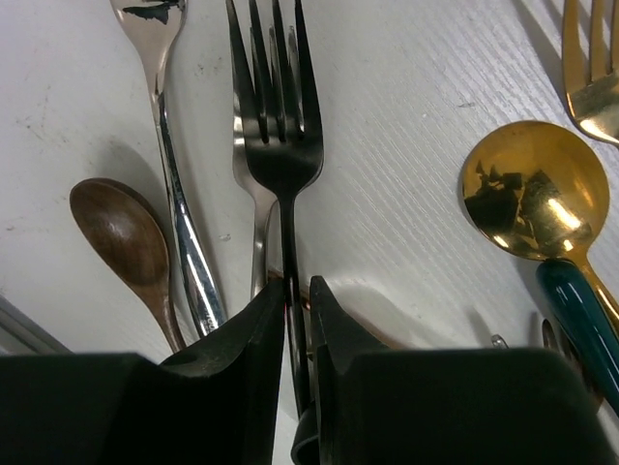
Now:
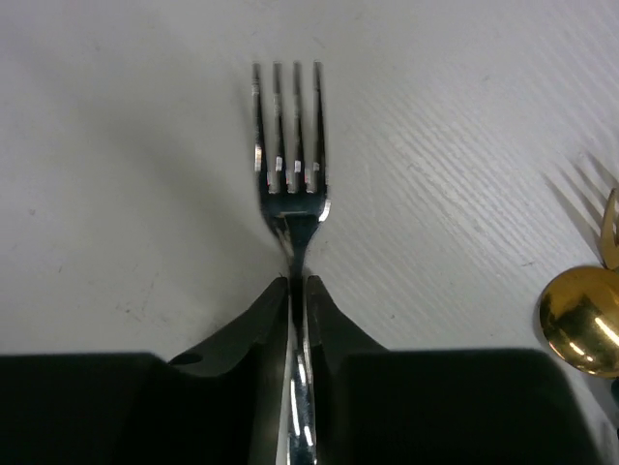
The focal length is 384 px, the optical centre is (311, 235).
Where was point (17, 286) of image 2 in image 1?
out of view
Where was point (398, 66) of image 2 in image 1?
out of view
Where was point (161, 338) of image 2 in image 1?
[63, 159]
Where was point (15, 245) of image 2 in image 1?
out of view
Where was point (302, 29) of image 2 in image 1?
out of view
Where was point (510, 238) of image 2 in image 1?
[445, 67]
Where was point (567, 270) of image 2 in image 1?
[518, 118]
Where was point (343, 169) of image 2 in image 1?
out of view
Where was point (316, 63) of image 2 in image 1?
out of view
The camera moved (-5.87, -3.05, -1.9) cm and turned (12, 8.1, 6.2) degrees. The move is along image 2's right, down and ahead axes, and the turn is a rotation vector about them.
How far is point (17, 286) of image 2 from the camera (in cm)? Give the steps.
In image 1: out of view, so can't triangulate
Depth by eye ≈ 15.0 cm
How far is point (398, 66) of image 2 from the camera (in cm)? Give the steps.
In image 1: out of view, so can't triangulate
Depth by eye ≈ 13.4 cm
